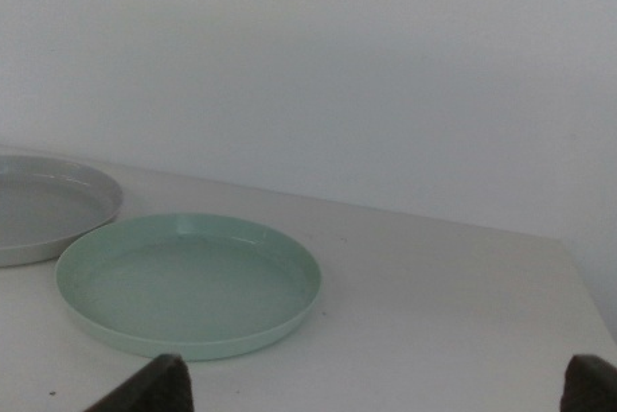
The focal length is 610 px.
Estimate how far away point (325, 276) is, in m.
0.496
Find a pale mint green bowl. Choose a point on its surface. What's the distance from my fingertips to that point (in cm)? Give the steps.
Where the fingertips would meet: at (376, 400), depth ≈ 11.9 cm
Pale mint green bowl: at (194, 286), depth ≈ 45.4 cm
Forward = object depth - fingertip depth = 45.4 - 11.9 = 33.5 cm
Right of the fingertips ≈ -11.6 cm
Down from the fingertips ≈ 0.5 cm
Total distance = √(forward² + right² + down²) = √(33.5² + (-11.6)² + 0.5²) = 35.5 cm
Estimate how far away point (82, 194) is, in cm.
57.6
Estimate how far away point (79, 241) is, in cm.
44.9
